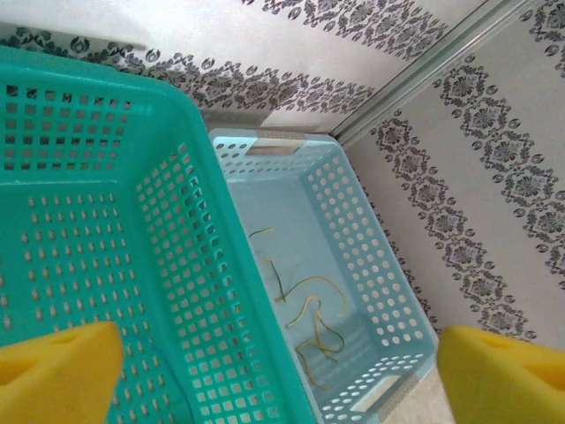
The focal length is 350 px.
For the log: distance between pixel (406,49) and the pale blue basket near (372,256)? A rough figure will do. Write numbers in words.
three hundred nine millimetres
Depth reading at the teal basket near (106,221)? A rough figure will do. Write numbers in words.
three hundred six millimetres
Pick the nearer of pixel (100,94) and the pale blue basket near (372,256).
pixel (100,94)
Of the two, pixel (357,31) and pixel (168,47), which one is farther back?
pixel (357,31)
What is the true 3D distance from pixel (357,31) to the teal basket near (106,221)? A rough figure will do. Write numbers in words.
three hundred forty-eight millimetres
